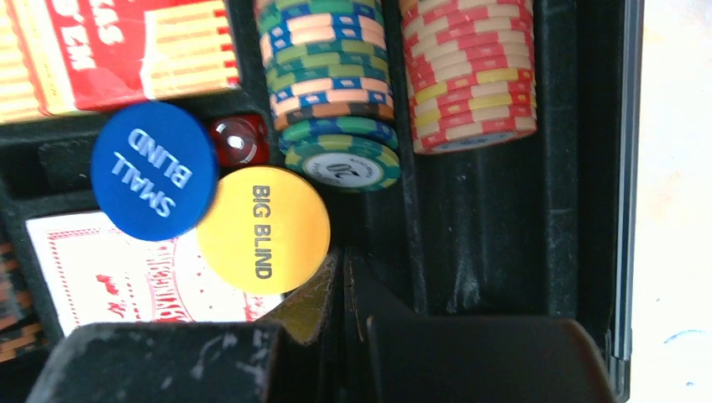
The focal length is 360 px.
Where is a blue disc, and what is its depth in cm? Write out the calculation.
Pixel: (154, 159)
Endpoints: (154, 102), (154, 240)
Span in pixels = 240 - 102 = 138 px
Real span ~ 4.8 cm
Distance from the camera = focal length * real span / span in pixels = 360 * 4.8 / 138 = 12.5 cm
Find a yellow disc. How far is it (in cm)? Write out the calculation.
Pixel: (263, 228)
Endpoints: (237, 288), (294, 175)
Span in pixels = sqrt((294 - 237)**2 + (288 - 175)**2) = 127 px
Real span ~ 4.7 cm
Distance from the camera = focal length * real span / span in pixels = 360 * 4.7 / 127 = 13.3 cm
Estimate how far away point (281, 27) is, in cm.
10.1
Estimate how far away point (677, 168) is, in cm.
15.1
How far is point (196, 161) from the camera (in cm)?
12.1
